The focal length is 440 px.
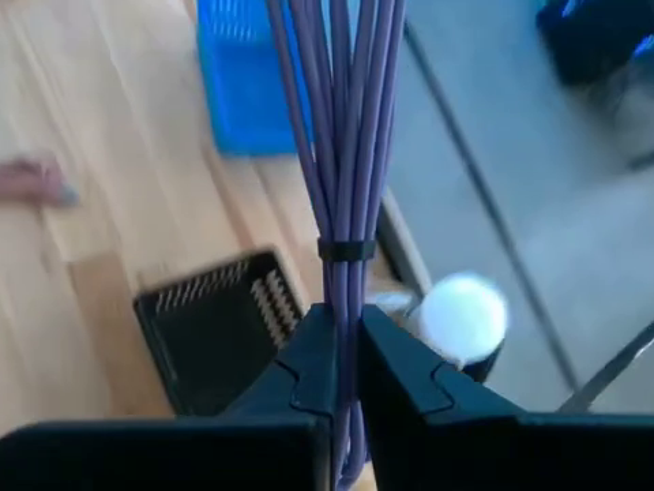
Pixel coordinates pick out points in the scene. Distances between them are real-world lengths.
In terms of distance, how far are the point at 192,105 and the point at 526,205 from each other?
180.5 centimetres

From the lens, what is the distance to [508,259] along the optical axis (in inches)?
70.03

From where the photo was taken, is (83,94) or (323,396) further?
(83,94)

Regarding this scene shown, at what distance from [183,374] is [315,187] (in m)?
0.259

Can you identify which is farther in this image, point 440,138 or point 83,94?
point 440,138

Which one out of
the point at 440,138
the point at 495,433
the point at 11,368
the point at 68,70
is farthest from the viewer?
the point at 440,138

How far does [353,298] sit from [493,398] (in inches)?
1.61

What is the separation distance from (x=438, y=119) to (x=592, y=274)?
98.9 cm

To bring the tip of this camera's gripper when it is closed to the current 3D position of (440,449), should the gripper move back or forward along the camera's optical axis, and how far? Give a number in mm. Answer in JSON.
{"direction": "back", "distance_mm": 57}

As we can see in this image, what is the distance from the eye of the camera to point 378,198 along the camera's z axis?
9.8 centimetres

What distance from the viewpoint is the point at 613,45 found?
2076 millimetres

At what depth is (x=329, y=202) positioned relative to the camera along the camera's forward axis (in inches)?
3.82

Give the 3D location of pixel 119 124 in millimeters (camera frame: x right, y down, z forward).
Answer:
(-176, -102, 366)

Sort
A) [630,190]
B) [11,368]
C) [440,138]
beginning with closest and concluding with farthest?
[11,368] < [440,138] < [630,190]

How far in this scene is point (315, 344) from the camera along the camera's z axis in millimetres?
81

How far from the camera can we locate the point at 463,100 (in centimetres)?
193.3

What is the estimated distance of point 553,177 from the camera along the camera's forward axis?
6.801ft

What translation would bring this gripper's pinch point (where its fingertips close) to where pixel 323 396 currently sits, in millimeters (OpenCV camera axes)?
(-6, 3, -47)

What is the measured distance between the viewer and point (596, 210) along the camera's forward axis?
2.157 m

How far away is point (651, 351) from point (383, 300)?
2.211 meters

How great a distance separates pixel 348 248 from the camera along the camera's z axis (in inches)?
3.80

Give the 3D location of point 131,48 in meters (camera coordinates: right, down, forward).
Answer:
(-0.177, -0.178, 0.391)

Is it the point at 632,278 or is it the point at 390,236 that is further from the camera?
the point at 632,278

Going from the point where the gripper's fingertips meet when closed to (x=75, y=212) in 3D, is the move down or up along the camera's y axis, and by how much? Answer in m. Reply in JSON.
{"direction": "up", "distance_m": 0.045}

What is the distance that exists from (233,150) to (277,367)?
1.145 ft

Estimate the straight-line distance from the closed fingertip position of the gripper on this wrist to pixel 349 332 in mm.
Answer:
17

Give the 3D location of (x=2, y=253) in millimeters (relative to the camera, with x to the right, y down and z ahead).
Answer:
(-230, 5, 300)
